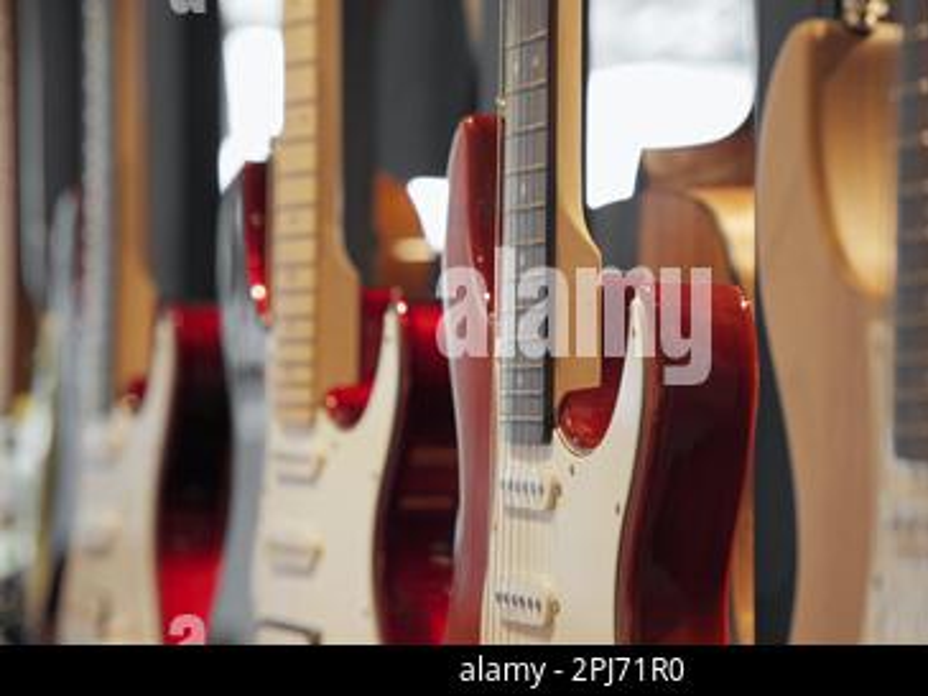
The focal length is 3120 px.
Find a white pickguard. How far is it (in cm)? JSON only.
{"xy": [572, 526], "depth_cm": 157.5}
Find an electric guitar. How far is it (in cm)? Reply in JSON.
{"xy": [829, 294], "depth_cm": 139.6}
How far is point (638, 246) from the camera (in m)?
1.723
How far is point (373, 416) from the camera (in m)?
1.840
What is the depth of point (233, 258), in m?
2.041
